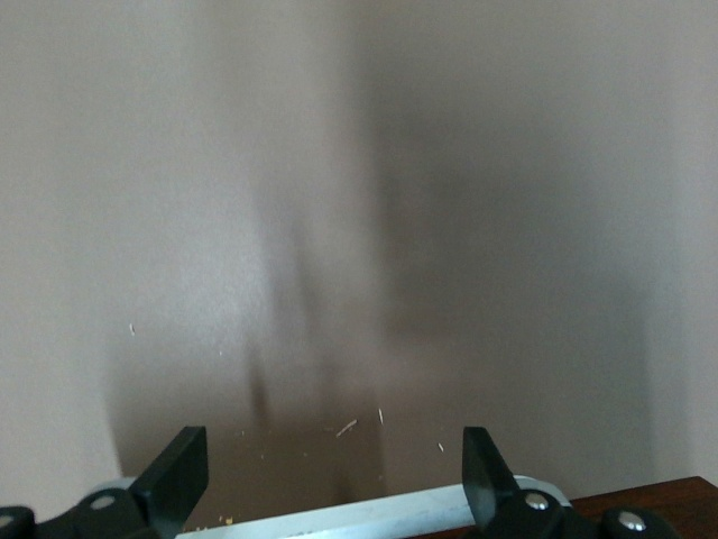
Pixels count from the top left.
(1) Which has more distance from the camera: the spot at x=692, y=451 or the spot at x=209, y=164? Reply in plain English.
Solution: It would be the spot at x=692, y=451.
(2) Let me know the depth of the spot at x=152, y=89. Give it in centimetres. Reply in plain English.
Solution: Somewhere near 25.4 cm.
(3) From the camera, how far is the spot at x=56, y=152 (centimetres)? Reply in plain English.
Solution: It's about 25.3 cm away.
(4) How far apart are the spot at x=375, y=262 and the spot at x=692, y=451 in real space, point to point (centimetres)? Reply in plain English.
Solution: ~26.5 cm
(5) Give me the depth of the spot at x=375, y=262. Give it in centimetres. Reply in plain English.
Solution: I'd say 27.6 cm.
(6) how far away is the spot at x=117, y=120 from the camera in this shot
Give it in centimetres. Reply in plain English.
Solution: The depth is 25.4 cm.
